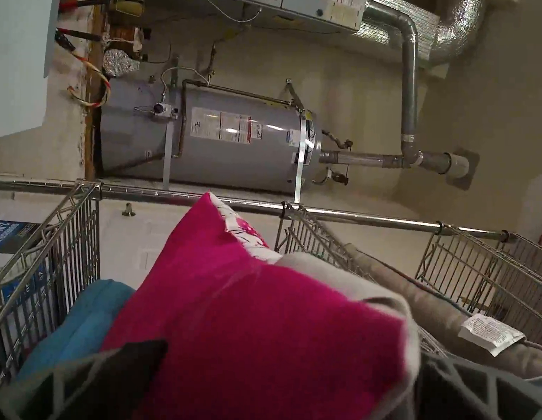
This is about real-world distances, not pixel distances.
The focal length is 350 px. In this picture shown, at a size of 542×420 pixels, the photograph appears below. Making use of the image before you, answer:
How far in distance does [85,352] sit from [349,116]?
2887 mm

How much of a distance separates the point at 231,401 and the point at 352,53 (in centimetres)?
299.8

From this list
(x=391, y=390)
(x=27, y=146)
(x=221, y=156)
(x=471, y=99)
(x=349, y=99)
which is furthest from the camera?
(x=349, y=99)

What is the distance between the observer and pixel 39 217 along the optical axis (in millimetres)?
1567

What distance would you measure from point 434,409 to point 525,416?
23mm

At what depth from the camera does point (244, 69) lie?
100.49 inches

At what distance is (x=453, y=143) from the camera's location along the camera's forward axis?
263.0cm

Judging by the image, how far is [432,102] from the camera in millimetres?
2905

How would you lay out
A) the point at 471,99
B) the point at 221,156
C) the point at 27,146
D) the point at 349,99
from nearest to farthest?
the point at 27,146
the point at 221,156
the point at 471,99
the point at 349,99

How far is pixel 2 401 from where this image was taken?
57 millimetres

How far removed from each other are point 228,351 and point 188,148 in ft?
7.043

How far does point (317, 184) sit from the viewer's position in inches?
104.12

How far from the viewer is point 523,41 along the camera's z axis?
209.1 cm

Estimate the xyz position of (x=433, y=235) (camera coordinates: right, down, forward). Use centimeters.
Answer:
(37.5, 5.2, 76.6)

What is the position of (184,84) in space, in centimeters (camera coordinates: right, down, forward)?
(-54.3, -80.2, 219.7)

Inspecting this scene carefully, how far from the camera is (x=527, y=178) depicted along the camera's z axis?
1.994 m

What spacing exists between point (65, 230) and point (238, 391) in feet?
1.299

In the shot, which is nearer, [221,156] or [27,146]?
[27,146]

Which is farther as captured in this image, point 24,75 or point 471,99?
point 471,99

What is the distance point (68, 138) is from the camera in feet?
6.021

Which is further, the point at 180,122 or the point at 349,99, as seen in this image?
the point at 349,99

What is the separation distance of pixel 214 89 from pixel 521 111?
2.008 metres

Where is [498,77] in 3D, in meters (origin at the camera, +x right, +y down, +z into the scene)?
(1.600, -0.965, 2.279)
